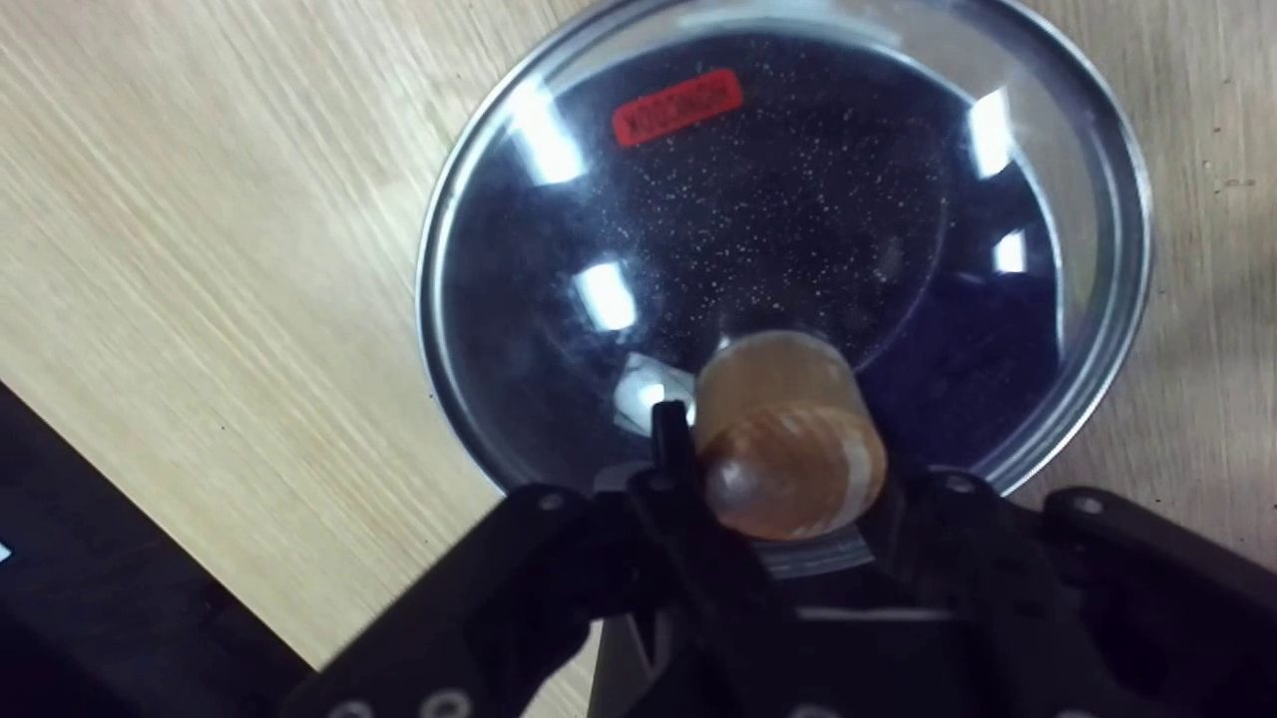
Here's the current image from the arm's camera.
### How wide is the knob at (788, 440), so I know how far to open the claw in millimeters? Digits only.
35

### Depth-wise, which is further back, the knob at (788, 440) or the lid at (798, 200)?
lid

